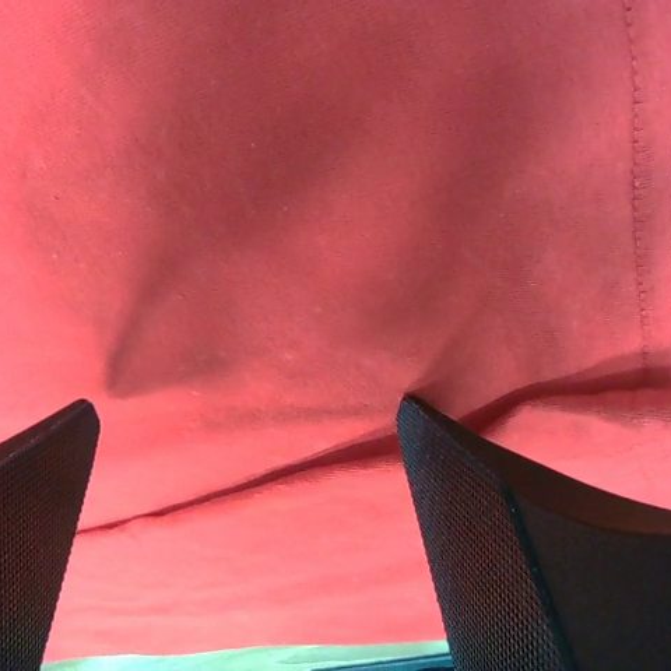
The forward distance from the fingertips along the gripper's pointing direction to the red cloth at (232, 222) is twelve millimetres.
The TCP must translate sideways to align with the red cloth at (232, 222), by one millimetre left.
